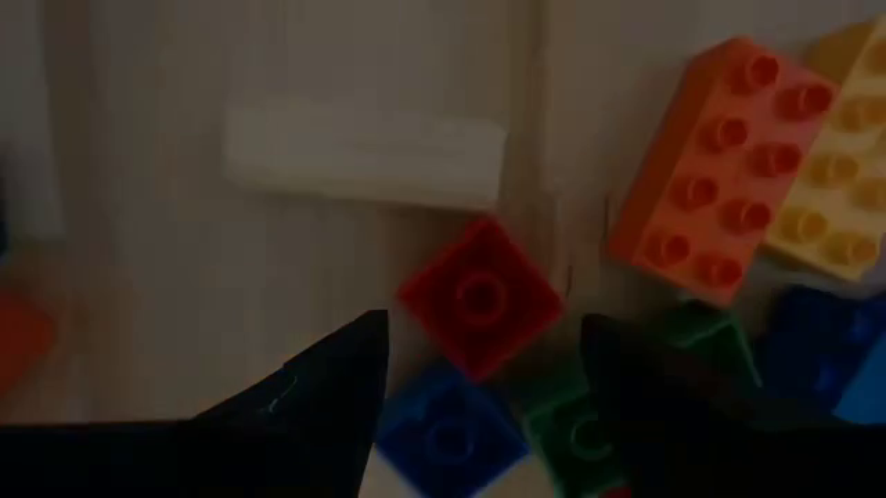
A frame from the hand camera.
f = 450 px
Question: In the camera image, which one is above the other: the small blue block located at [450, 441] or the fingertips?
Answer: The fingertips.

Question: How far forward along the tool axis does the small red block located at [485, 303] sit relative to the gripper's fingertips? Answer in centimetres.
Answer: 0.9

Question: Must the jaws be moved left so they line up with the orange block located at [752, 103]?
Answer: Nope.

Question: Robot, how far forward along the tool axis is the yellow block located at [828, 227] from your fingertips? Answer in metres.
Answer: 0.020

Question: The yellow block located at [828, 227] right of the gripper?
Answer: Yep.

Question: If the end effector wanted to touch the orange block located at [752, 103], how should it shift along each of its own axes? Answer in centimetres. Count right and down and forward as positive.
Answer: [6.8, -5.1, 2.6]

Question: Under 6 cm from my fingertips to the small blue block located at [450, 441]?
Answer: Yep.

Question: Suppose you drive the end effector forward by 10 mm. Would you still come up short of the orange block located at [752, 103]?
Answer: Yep.

